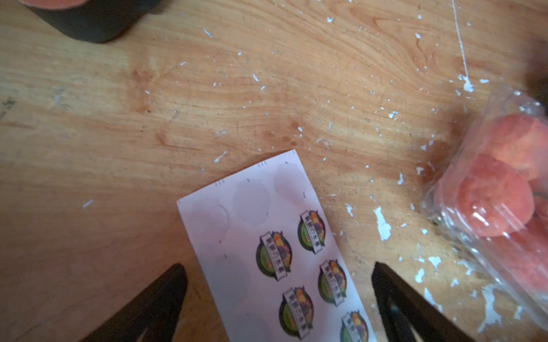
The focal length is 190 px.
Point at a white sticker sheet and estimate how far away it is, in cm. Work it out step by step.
Location: (260, 225)
Opposite edges: (212, 296), (336, 244)
Size in pixels = √((336 - 212)² + (296 - 244)²) = 134 px
Actual size ≈ 7.4 cm
Depth = focal length · actual size / size in pixels = 190 · 7.4 / 134 = 10.5 cm
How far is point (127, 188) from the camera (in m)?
0.10
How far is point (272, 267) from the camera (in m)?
0.11
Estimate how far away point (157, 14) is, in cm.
11.6
